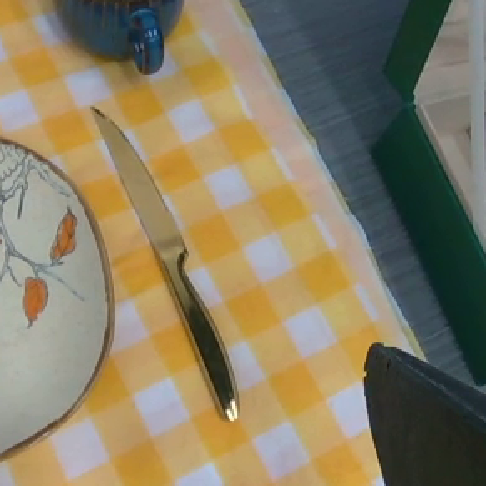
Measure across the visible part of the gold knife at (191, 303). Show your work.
Real size ≈ 19.9 cm
Opposite edges: (114, 121), (238, 414)
Size in the image = √((238 - 114)² + (414 - 121)²) = 318 px
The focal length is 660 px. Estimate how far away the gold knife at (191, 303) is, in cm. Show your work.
Depth = focal length × real size / size in the image = 660 × 19.9 / 318 = 41.3 cm
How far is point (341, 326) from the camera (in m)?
0.397
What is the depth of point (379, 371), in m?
0.139
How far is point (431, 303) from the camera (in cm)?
41.6
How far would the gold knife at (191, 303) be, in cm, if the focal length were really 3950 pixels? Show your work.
Depth = focal length × real size / size in the image = 3950 × 19.9 / 318 = 247.2 cm
